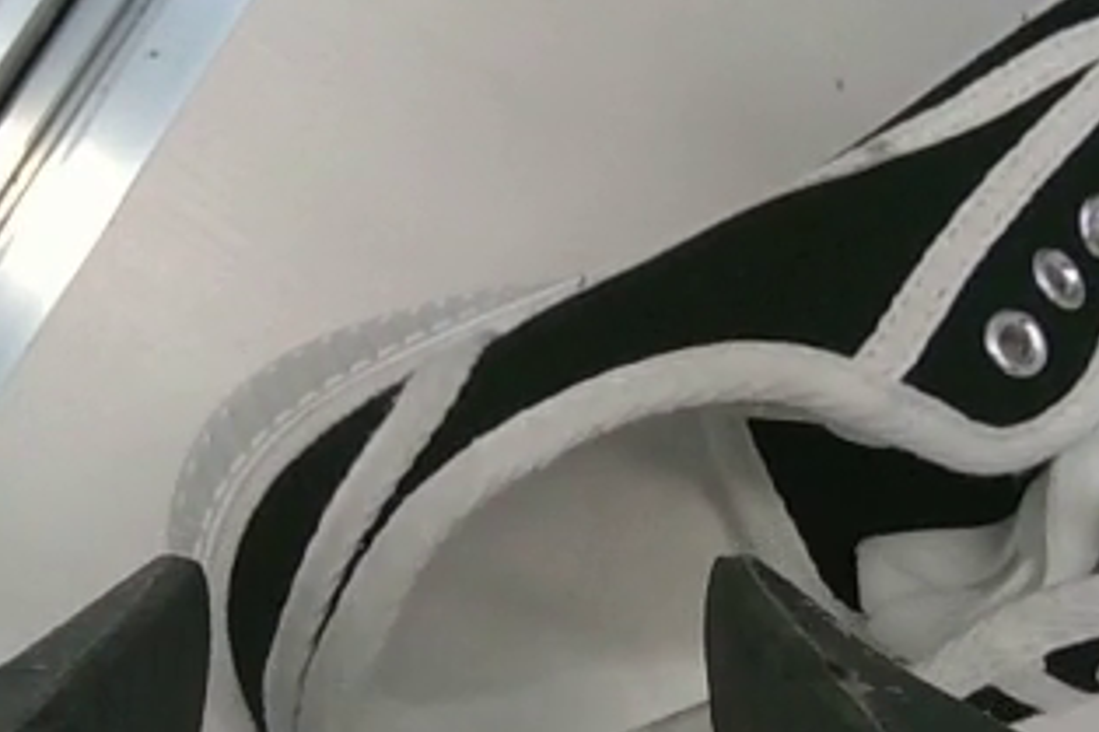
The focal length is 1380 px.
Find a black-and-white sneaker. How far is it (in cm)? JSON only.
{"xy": [950, 383], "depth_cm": 16.1}
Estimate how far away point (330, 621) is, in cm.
15.0
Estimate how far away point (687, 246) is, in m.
0.167
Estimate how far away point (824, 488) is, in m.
0.195
